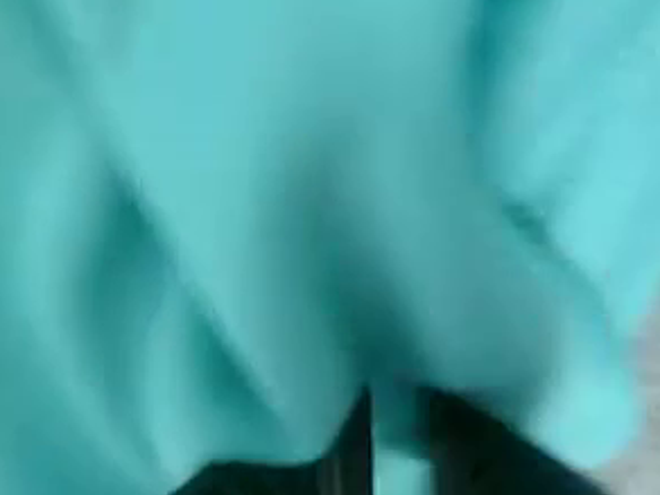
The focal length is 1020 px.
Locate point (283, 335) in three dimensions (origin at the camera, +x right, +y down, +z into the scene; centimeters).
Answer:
(-0.5, 1.0, 11.4)

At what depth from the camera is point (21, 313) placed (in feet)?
0.404

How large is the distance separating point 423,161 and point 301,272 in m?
0.019

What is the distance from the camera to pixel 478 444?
0.113m

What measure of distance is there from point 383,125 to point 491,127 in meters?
0.011

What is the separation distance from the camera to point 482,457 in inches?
4.36

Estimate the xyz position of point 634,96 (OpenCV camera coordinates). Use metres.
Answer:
(0.031, -0.016, 0.102)

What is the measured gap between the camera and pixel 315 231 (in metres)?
0.108

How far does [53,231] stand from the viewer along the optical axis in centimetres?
11.9

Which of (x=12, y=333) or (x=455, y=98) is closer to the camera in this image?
(x=455, y=98)

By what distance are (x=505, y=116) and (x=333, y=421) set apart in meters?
0.042

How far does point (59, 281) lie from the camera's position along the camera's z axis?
0.121 meters

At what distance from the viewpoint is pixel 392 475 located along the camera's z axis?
0.402 feet

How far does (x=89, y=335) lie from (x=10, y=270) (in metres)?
0.012

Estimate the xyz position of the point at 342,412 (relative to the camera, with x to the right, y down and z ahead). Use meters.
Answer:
(0.001, 0.019, 0.120)

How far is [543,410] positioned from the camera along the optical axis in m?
0.119

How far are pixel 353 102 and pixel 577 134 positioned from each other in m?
0.024

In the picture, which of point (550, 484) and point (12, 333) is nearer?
point (550, 484)

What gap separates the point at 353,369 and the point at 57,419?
0.037m

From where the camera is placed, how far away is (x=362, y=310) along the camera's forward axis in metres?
0.114
